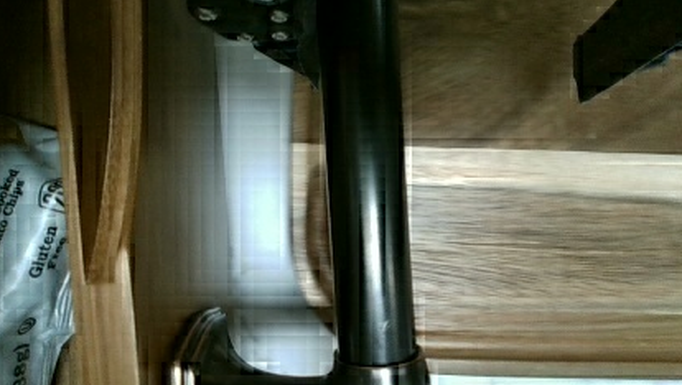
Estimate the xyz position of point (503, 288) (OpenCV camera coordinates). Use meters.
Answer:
(0.064, 0.038, 0.200)

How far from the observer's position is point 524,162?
0.198m

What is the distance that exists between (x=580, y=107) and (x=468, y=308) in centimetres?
9.0

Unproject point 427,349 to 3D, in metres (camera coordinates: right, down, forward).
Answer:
(0.034, 0.062, 0.202)

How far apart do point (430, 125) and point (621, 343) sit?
0.116m

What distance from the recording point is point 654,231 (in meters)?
0.201

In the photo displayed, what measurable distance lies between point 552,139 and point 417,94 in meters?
0.056

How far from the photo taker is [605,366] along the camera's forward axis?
0.203m

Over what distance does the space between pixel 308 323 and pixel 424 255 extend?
0.052 m

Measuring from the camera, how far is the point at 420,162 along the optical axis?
0.646 ft

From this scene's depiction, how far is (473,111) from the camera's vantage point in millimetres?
196

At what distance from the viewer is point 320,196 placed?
0.644 feet

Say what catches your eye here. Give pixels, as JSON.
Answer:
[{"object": "chip bag", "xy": [22, 241]}]

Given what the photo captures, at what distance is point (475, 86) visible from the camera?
196 millimetres

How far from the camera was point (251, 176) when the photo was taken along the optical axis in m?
0.197
